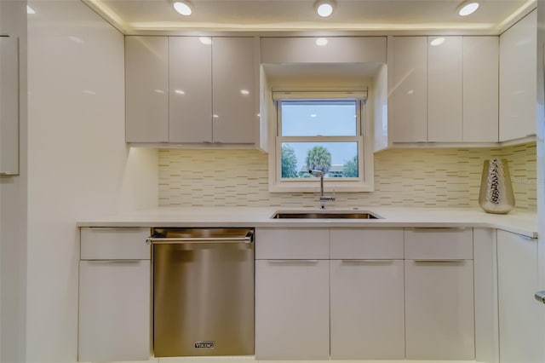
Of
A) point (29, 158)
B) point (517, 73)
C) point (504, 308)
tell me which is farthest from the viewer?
point (517, 73)

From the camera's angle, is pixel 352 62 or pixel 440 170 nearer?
pixel 352 62

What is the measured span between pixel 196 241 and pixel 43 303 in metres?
0.76

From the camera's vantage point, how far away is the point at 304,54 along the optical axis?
1819mm

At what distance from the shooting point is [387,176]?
219 cm

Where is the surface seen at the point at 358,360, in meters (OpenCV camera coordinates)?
(0.49, 1.02, 1.48)

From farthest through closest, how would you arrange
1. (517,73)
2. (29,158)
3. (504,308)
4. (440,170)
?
(440,170) → (517,73) → (504,308) → (29,158)

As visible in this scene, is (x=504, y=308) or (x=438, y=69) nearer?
(x=504, y=308)

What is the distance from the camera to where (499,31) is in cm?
178

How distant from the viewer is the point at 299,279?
149cm

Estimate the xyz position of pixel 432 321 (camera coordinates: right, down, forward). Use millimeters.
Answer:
(899, 788, 1460)

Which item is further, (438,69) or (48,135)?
(438,69)

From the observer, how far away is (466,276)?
1.46 meters

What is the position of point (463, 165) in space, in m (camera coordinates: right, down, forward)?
(1.58, -0.13, 2.14)

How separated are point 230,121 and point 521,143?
194 cm

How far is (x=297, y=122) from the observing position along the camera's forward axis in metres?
2.28

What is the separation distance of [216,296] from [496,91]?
2.29 metres

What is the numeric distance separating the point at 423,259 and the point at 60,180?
2.00 m

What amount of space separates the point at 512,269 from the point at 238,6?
7.12ft

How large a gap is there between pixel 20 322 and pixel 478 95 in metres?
2.92

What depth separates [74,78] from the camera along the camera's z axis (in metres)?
1.42

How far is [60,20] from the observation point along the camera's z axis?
1323 millimetres

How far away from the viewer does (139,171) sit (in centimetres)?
199
